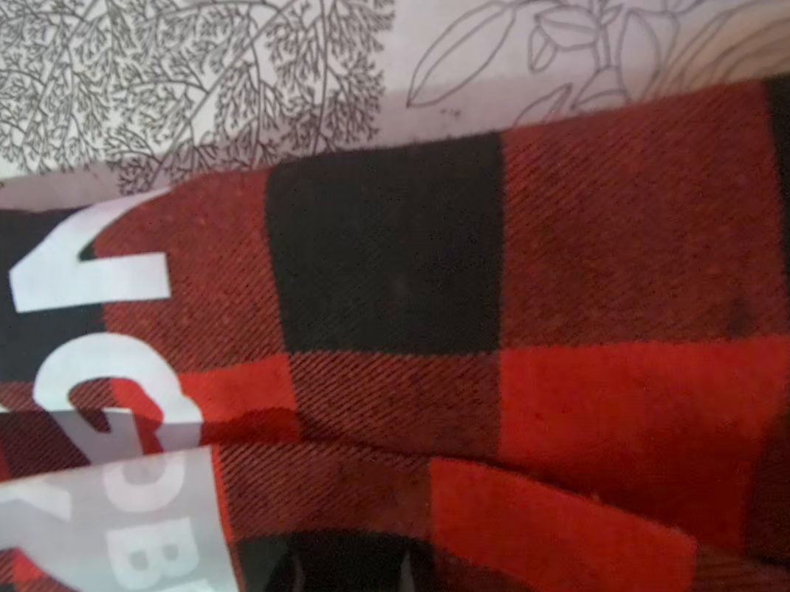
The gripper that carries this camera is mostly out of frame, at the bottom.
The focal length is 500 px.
> Relative to the gripper's current aim, how far over and up or down is the cloth near (663, 355)? (Unit: cm)
4.4 centimetres to the right, 5.1 centimetres up
